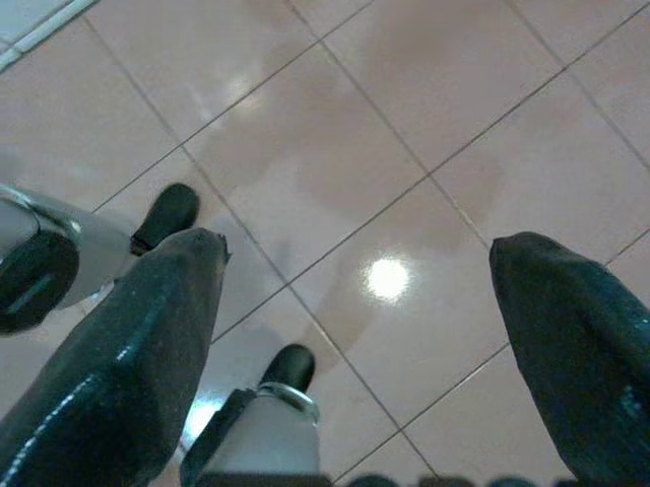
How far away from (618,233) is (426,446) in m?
0.481

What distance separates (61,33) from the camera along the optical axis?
66.1 centimetres

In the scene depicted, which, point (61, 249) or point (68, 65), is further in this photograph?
point (68, 65)

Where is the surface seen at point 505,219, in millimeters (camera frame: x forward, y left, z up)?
(691, -303, 30)

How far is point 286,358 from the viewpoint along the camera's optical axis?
2.065ft

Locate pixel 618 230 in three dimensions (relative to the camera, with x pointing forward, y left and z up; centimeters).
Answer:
(70.4, -50.1, 1.1)

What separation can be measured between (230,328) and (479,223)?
442 mm

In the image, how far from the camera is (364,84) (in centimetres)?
68.3

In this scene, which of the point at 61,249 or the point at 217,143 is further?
the point at 217,143

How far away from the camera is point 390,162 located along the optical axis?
2.269 ft

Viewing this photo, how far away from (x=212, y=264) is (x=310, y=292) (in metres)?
0.576

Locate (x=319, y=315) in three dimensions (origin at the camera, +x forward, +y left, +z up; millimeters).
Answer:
(661, 8, -124)

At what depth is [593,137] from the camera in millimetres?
702

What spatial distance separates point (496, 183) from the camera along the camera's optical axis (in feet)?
2.260

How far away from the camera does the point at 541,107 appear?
0.687 meters

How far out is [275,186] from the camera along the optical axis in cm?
67.9

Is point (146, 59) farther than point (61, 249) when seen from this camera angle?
Yes

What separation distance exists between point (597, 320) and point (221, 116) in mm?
671

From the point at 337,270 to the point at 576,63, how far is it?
531mm

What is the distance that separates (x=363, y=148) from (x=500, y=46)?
29.2 centimetres

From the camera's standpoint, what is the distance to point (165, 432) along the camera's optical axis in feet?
0.228
